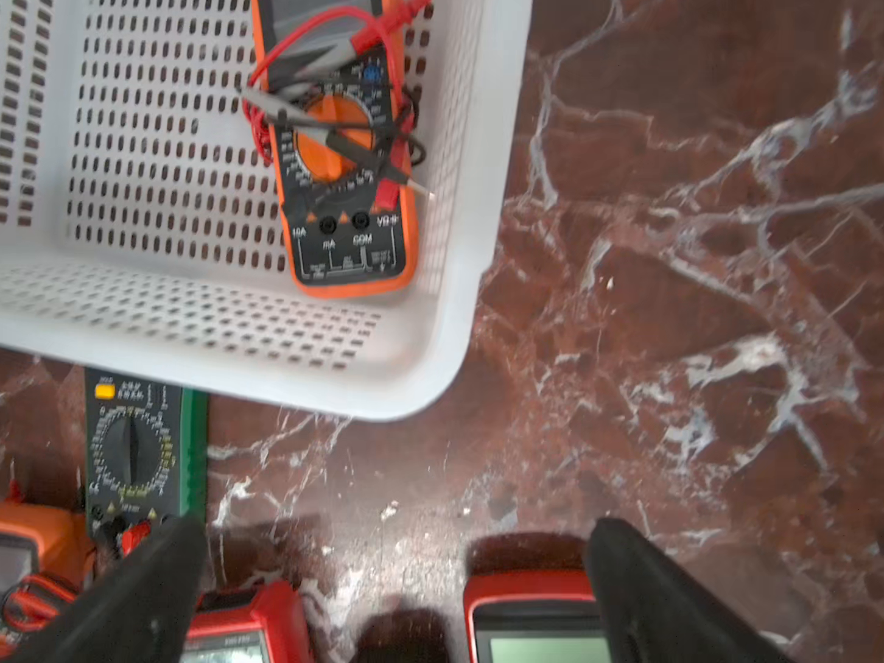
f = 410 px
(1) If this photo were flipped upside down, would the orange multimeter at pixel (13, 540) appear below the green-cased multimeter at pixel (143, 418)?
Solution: No
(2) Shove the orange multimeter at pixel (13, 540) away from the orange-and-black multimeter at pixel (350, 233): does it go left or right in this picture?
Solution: Left
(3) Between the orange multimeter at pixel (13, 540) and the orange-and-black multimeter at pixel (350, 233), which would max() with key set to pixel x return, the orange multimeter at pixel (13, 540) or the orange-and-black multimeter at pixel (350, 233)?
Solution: The orange-and-black multimeter
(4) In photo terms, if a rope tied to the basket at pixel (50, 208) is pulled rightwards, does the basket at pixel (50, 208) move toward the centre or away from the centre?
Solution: Toward the centre
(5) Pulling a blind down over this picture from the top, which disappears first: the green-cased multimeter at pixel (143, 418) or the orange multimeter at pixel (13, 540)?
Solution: The green-cased multimeter
